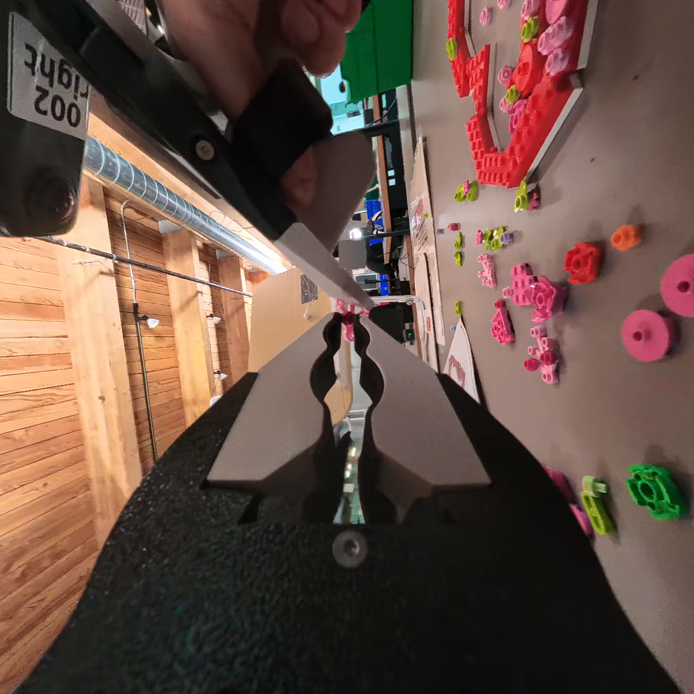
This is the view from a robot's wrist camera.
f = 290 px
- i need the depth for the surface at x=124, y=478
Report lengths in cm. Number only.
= 240.2
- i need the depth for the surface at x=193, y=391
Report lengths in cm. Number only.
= 363.7
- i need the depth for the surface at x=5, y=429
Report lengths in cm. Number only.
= 195.2
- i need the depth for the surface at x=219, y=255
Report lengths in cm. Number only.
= 479.3
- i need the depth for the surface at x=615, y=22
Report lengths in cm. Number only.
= 9.3
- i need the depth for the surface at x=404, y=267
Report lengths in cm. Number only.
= 188.6
